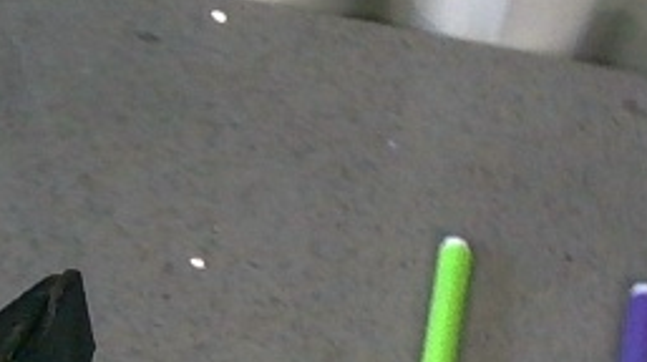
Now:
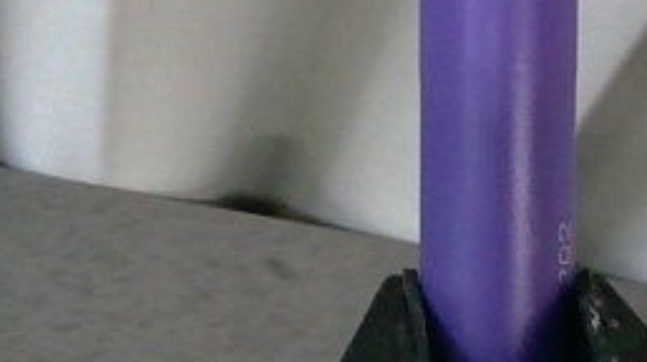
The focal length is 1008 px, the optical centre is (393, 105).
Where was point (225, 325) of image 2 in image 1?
[596, 148]
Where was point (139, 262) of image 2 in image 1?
[529, 101]
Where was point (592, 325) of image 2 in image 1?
on the gripper
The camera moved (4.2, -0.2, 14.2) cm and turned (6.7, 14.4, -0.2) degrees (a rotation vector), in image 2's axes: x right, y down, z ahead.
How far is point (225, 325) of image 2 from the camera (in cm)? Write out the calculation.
In image 1: (596, 148)
Lens distortion: small
Corrected for the turn = (596, 148) rotated by (-6.7, -14.4, 0.2) degrees = (340, 266)
Disparity in x = 340 - 225 = 115 px
Pixels from centre = 340 - 393 = -53 px
Depth = (focal length * move right - pixels from centre * move ahead) / disparity = (1008 * 4.2 - (-53) * 14.2) / 115 = (4233.6 - (-752.6)) / 115 = 4986.2 / 115 = 43.4 cm
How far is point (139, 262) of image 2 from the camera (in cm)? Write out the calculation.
In image 1: (529, 101)
Lens distortion: small
Corrected for the turn = (529, 101) rotated by (-6.7, -14.4, 0.2) degrees = (274, 220)
Disparity in x = 274 - 139 = 135 px
Pixels from centre = 274 - 393 = -119 px
Depth = (focal length * move right - pixels from centre * move ahead) / disparity = (1008 * 4.2 - (-119) * 14.2) / 135 = (4233.6 - (-1689.8)) / 135 = 5923.4 / 135 = 43.9 cm
